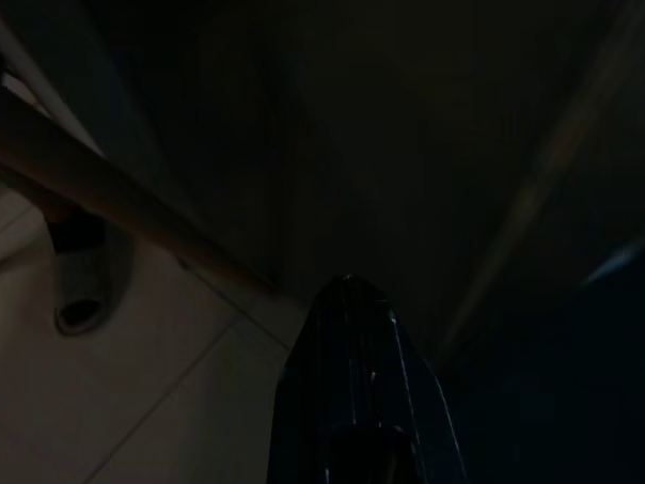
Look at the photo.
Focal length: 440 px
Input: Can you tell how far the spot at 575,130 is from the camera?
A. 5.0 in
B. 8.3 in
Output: B
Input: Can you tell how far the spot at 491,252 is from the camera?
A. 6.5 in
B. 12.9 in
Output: B
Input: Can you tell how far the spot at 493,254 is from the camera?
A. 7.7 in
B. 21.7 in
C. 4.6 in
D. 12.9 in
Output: D
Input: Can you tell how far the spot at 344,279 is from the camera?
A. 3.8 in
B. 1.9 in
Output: A
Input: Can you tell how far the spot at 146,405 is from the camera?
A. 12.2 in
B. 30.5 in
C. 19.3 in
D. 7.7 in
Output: B
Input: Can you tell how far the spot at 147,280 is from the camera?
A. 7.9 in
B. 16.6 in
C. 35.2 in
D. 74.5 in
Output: C
